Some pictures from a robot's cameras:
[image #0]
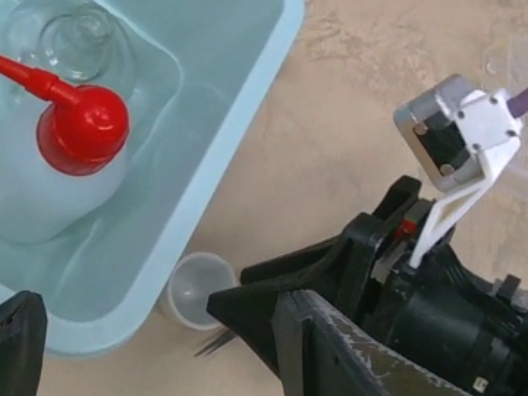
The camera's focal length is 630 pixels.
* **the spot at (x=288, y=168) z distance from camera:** 462 millimeters
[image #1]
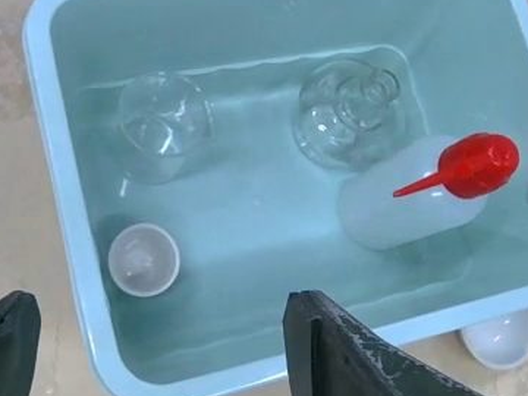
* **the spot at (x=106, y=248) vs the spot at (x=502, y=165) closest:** the spot at (x=502, y=165)
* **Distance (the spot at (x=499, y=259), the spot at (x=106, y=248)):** 260 millimeters
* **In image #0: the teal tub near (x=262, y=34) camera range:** 306 millimeters
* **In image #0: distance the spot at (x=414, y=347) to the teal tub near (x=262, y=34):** 161 millimeters
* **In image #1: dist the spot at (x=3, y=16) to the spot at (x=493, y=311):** 371 millimeters
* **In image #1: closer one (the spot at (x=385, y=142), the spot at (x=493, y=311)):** the spot at (x=493, y=311)
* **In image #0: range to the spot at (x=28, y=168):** 260 millimeters
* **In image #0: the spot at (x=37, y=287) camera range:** 348 millimeters
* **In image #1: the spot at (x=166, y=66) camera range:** 408 millimeters
